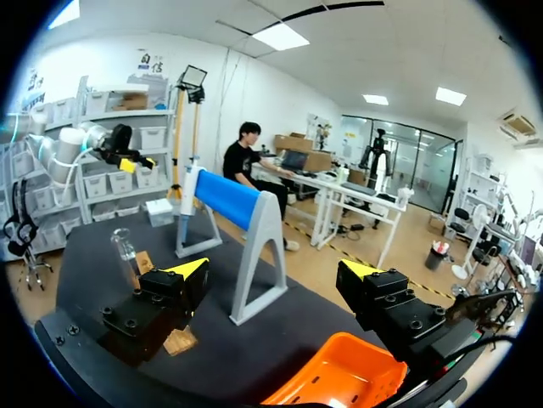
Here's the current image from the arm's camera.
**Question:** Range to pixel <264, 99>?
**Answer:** 3.00 m

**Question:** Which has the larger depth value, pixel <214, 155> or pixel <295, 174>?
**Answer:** pixel <214, 155>

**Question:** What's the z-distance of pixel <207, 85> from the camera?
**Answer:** 2.13 m

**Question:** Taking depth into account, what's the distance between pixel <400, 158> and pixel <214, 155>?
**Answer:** 5.05 m

